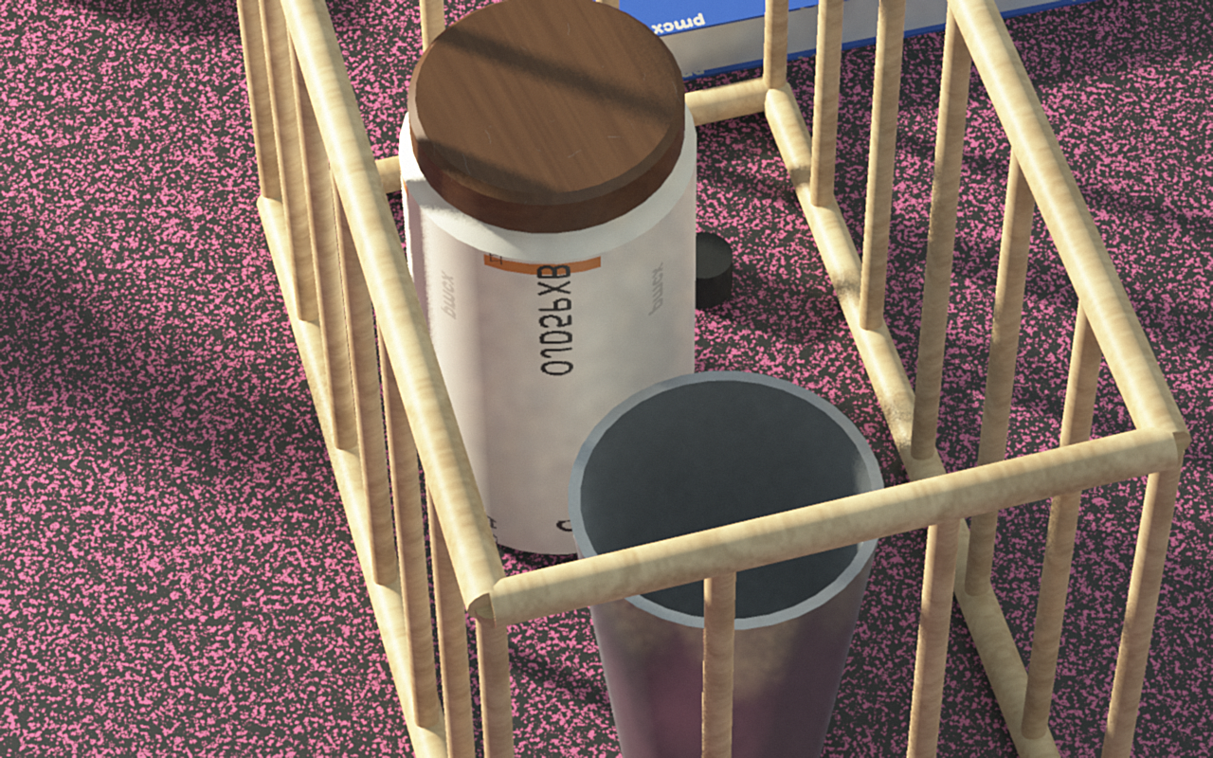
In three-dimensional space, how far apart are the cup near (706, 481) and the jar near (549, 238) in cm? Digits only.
8.1
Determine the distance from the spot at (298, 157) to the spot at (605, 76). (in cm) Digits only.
11.5
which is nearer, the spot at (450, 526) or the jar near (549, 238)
spot at (450, 526)
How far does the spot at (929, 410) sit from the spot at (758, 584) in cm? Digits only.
7.3
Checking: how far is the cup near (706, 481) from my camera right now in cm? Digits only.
100.7
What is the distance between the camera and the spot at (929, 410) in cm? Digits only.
106.6
